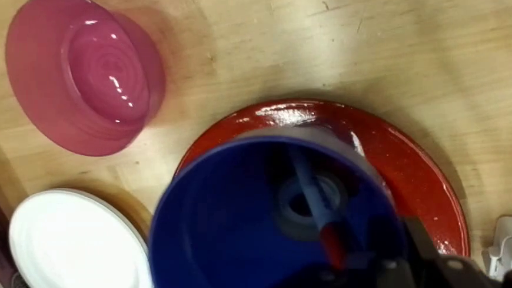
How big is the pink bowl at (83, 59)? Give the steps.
Real span ≈ 11.8 cm
Edge pixels: (6, 38), (155, 112)
Span in pixels = √((155 − 6)² + (112 − 38)²) = 166 px
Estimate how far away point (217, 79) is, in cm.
34.0
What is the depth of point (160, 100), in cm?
34.5
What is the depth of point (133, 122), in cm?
36.6
